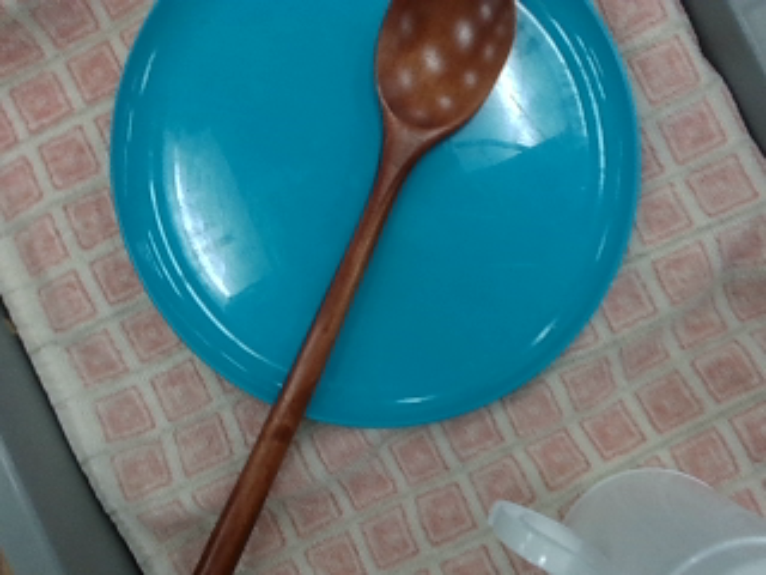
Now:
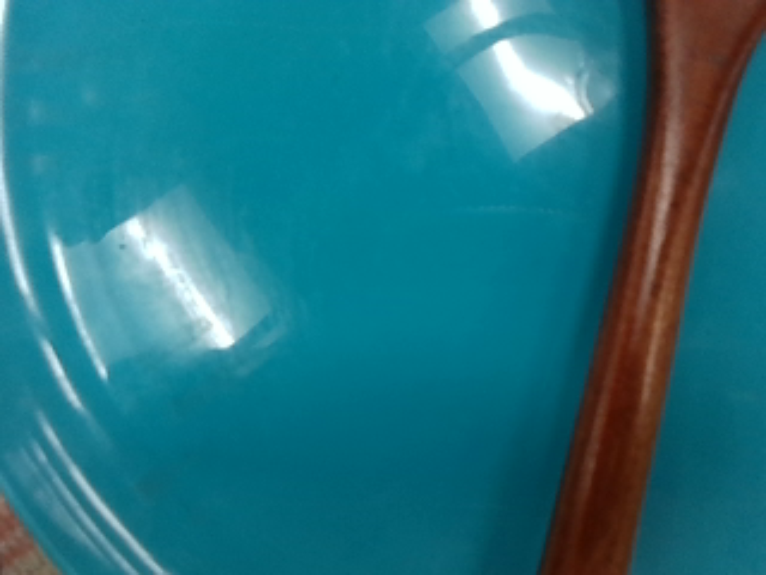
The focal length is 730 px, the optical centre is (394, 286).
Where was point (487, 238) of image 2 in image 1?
[319, 213]
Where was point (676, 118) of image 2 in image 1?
[385, 184]
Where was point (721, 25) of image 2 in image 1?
[406, 155]
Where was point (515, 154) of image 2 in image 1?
[335, 184]
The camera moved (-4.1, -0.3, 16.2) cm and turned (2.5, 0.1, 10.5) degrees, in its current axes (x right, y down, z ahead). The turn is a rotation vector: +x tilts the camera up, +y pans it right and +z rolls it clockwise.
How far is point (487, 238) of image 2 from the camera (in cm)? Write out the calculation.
In image 1: (319, 213)
Lens distortion: small
With the camera's turn undone = (319, 213) rotated by (-2.5, -0.1, -10.5) degrees = (309, 260)
Shift in x = 309 - 487 = -178 px
Pixels from centre = 309 - 394 = -85 px
Depth = (focal length * move right - pixels from centre * move ahead) / shift = (730 * (-4.1) - (-85) * 16.2) / (-178) = (-2993 - (-1377)) / (-178) = -1616 / (-178) = 9.1 cm
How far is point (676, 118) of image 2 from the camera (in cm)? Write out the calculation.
In image 1: (385, 184)
Lens distortion: small
With the camera's turn undone = (385, 184) rotated by (-2.5, -0.1, -10.5) degrees = (368, 220)
Shift in x = 368 - 676 = -308 px
Pixels from centre = 368 - 394 = -26 px
Depth = (focal length * move right - pixels from centre * move ahead) / shift = (730 * (-4.1) - (-26) * 16.2) / (-308) = (-2993 - (-421.2)) / (-308) = -2571.8 / (-308) = 8.4 cm
